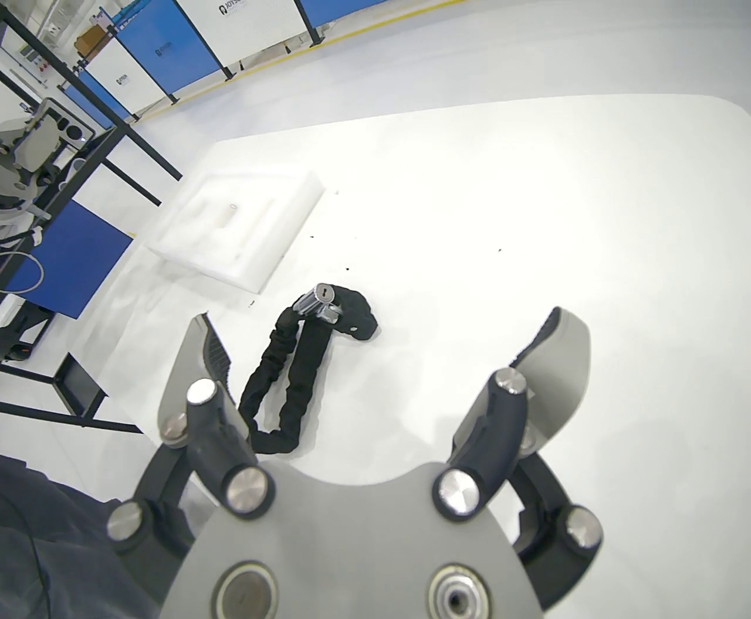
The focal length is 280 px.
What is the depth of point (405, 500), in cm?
5.8
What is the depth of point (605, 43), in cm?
116.9
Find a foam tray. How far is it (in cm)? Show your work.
Position in the image: (246, 225)
Edges: (199, 272), (265, 166)
Size in the image = √((265 - 199)² + (272 - 166)²) = 125 px
Physical size ≈ 20.2 cm
Distance = focal length · physical size / size in the image = 280 · 20.2 / 125 = 45.2 cm
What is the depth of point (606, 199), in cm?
26.3
